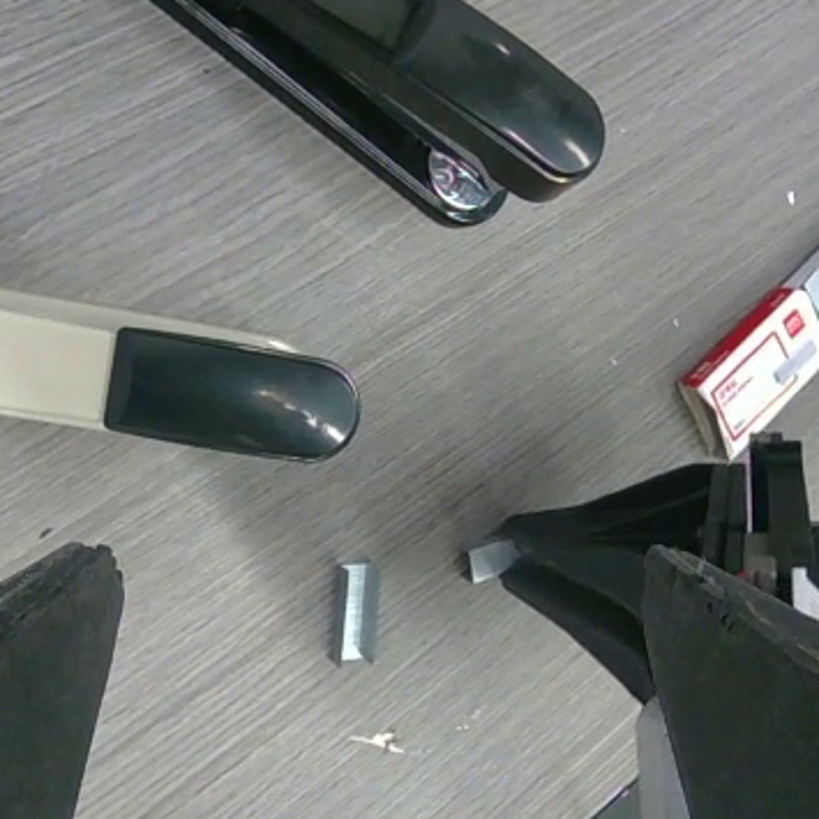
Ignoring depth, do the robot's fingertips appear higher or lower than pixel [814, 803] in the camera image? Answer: In the camera image, the robot's fingertips appear higher than pixel [814, 803].
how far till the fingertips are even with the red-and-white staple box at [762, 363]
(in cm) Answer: Approximately 18.4 centimetres.
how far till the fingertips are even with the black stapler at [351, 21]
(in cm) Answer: Approximately 14.6 centimetres.
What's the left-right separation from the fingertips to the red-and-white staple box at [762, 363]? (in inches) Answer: That's 6.1 inches right.
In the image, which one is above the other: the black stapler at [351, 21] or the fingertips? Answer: In the image, the black stapler at [351, 21] is above the fingertips.
